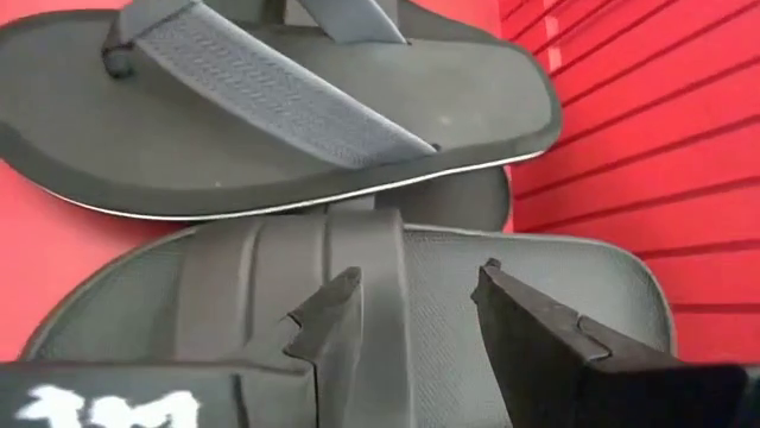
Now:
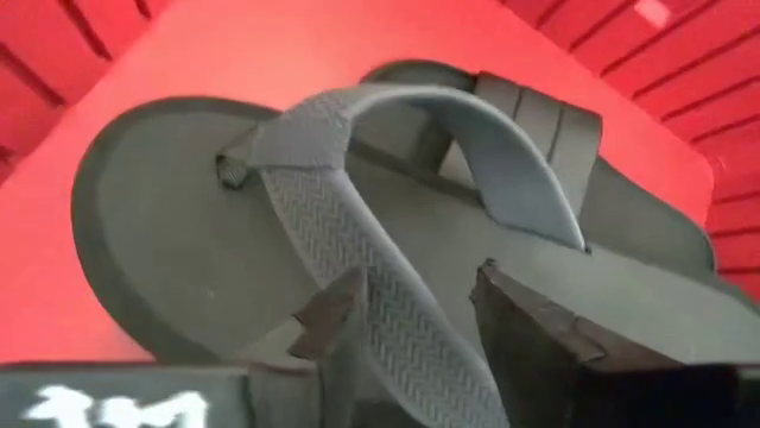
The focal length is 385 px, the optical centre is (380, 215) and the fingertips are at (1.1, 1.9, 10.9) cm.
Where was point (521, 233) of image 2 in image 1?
[359, 44]
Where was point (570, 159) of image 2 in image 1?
out of view
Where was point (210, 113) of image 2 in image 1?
[68, 22]
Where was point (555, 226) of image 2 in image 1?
[378, 30]
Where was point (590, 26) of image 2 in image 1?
out of view
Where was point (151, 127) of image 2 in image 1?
[20, 45]
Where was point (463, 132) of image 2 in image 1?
out of view
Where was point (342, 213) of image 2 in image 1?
[224, 40]
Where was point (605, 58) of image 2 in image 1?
out of view
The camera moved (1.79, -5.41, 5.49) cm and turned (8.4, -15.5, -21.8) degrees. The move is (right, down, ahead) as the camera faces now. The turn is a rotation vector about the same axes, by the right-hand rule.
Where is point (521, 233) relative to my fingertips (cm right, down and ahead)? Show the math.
Same point in image 1: (359, 44)
Lens distortion: small
With the camera's turn undone = (359, 44) rotated by (-8.4, 15.5, 21.8) degrees = (515, 125)
Shift in y = 125 - 233 = -108 px
Pixels from centre = 125 - 215 = -90 px
Depth = (focal length * move down - pixels from centre * move ahead) / shift = (385 * (-5.41) - (-90) * 5.49) / (-108) = (-2082.85 - (-494.1)) / (-108) = -1588.75 / (-108) = 14.7 cm
Right of the camera = (x - centre x) * depth / focal length = (521 - 380) * 14.7 / 385 = 5.4 cm
Down from the camera = (y - centre y) * depth / focal length = (233 - 215) * 14.7 / 385 = 0.7 cm
From the fingertips = (right, down, depth) - fingertips = (5.4, 0.7, 14.7) - (1.1, 1.9, 10.9) = (4.3, -1.2, 3.8) cm
Between the fingers? no
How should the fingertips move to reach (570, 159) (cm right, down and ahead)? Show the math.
Same point in image 1: out of view, so can't triangulate
Estimated depth ≈ 20.0 cm
Right of the camera = (x - centre x) * depth / focal length = (570 - 380) * 20.0 / 385 = 9.9 cm
Down from the camera = (y - centre y) * depth / focal length = (159 - 215) * 20.0 / 385 = -2.9 cm
From the fingertips = (right, down, depth) - fingertips = (9.9, -2.9, 20.0) - (1.1, 1.9, 10.9) = (8.8, -4.8, 9.1) cm
Between the fingers? no
